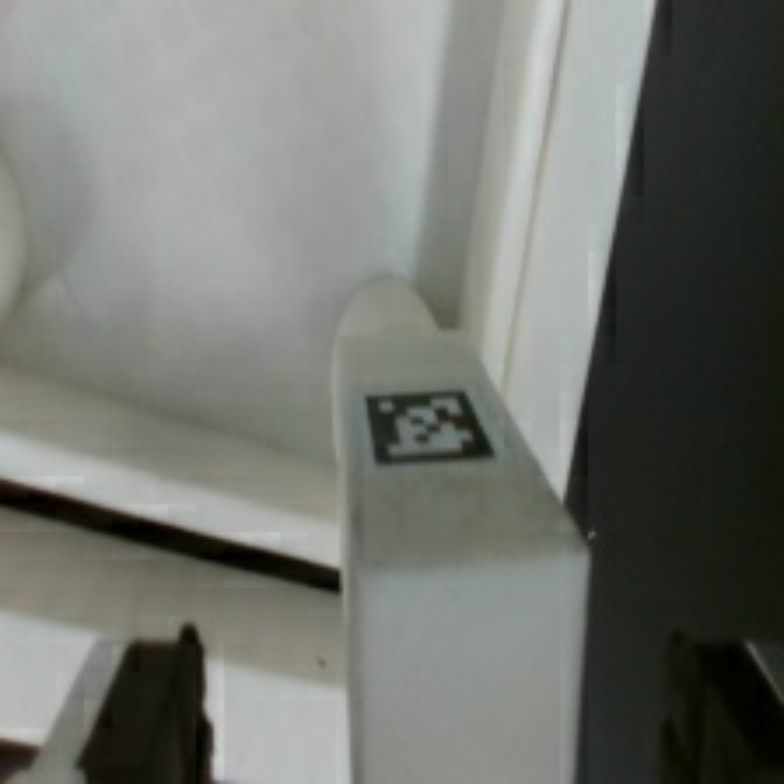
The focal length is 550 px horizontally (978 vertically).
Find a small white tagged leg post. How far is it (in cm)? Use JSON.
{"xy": [439, 526], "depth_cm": 7.4}
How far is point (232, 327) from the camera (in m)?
0.155
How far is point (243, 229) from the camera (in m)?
0.151
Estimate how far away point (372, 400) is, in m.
0.105
